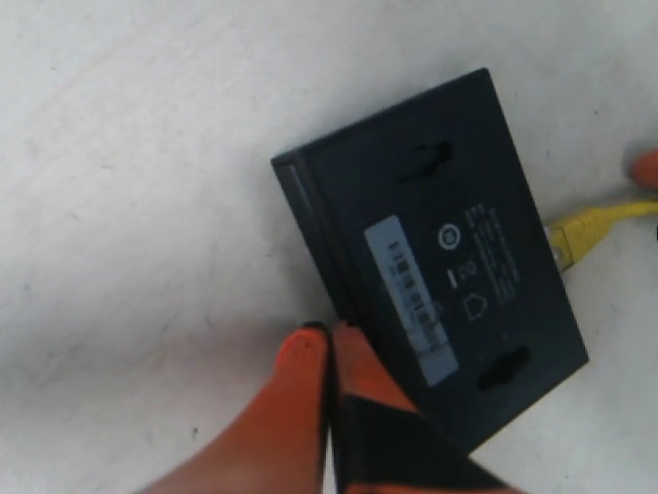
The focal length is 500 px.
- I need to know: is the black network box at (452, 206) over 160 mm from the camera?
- no
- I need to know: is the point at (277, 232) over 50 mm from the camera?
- yes
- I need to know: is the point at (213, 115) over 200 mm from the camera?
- no
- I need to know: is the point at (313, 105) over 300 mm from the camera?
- no
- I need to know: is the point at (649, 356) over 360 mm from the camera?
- no
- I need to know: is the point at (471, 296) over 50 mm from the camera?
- yes
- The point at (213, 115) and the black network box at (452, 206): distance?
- 60 mm
